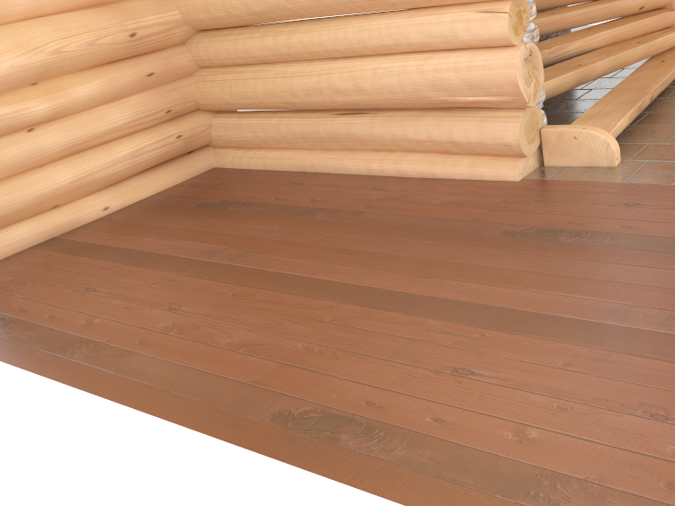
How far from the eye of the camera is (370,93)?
5840mm

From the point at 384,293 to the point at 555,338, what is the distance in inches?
40.1

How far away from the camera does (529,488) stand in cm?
253

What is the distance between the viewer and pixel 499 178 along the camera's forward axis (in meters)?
5.40

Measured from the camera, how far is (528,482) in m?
2.56

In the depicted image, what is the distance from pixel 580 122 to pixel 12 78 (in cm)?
405

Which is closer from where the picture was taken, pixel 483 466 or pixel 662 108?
pixel 483 466

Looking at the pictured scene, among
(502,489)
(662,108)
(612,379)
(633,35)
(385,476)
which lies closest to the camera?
(502,489)

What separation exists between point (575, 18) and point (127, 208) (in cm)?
422

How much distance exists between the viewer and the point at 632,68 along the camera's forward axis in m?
7.83

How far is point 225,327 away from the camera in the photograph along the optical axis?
4088 mm

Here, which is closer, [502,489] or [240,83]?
[502,489]

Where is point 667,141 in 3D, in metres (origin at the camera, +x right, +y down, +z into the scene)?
(2.32, -0.78, 5.50)

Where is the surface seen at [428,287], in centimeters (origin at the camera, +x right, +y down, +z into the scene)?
(46, 17, 406)

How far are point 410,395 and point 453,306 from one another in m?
0.76

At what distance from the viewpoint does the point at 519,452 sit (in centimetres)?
271

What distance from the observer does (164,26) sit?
660 cm

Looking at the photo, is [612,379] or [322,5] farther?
[322,5]

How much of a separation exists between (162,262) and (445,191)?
1933mm

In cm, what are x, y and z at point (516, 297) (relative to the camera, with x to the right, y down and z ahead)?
(85, 21, 376)

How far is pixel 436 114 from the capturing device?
5.68 meters

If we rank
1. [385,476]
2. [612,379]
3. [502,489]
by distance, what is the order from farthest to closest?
[612,379], [385,476], [502,489]

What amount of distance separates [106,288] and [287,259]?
113 centimetres
